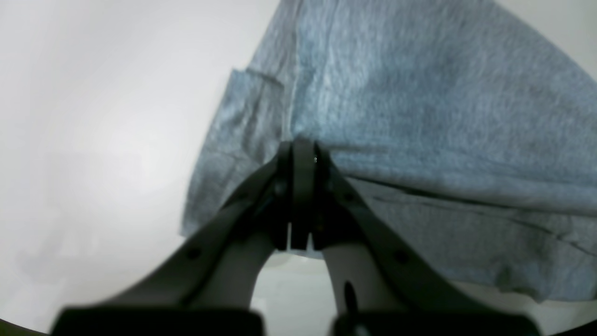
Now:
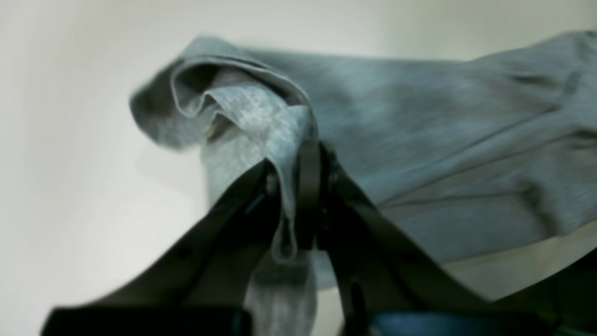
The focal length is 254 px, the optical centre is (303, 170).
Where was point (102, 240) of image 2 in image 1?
[143, 167]
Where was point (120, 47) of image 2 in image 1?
out of view
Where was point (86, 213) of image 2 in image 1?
[131, 131]
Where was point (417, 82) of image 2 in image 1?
[556, 107]
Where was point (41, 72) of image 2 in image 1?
out of view
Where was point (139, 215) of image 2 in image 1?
[191, 152]
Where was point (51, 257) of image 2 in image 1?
[81, 168]
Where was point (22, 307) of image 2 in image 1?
[37, 212]
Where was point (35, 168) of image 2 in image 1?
[81, 55]
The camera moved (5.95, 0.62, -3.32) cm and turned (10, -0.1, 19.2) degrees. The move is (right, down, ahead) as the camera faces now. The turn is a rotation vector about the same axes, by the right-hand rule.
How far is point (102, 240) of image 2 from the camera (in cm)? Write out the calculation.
In image 1: (143, 167)
Lens distortion: small
Corrected for the turn = (143, 167) rotated by (-10, 0.1, -19.2) degrees = (154, 266)
Parallax in x = 154 − 102 = 52 px
Pixels from centre = 154 − 303 = -149 px
Depth = (focal length × move right − pixels from centre × move ahead) / parallax = (254 × 5.95 − (-149) × (-3.32)) / 52 = (1511.3 − 494.68) / 52 = 1016.62 / 52 = 19.6 cm
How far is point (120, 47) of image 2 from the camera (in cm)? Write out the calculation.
In image 1: out of view, so can't triangulate
Depth by eye ≈ 19.6 cm
